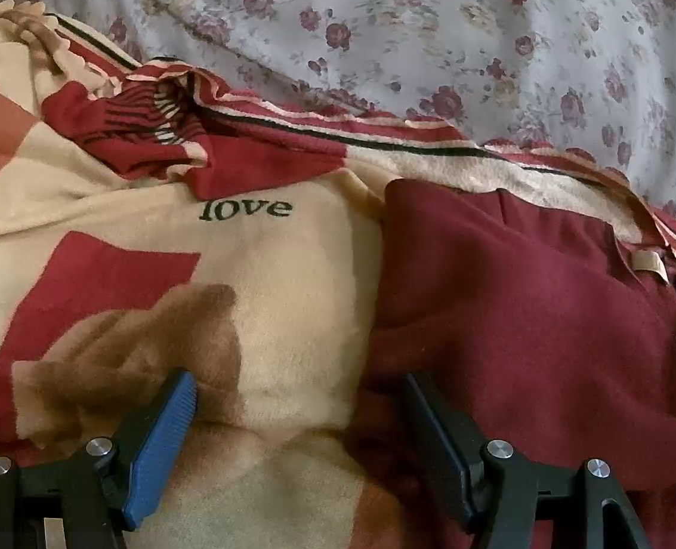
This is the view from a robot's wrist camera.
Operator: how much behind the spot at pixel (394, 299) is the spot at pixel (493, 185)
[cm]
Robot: ~8.4 cm
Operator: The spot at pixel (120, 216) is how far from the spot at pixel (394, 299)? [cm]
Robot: ~16.0 cm
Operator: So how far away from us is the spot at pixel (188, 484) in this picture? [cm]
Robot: ~9.6 cm
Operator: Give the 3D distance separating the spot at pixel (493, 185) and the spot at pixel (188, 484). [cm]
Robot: ~24.3 cm
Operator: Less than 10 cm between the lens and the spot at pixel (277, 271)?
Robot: nope
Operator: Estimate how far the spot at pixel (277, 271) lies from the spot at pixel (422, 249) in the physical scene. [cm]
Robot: ~6.5 cm
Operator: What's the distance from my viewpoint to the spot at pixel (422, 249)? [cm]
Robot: ~16.0 cm
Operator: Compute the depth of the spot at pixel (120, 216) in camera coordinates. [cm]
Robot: ~18.7 cm
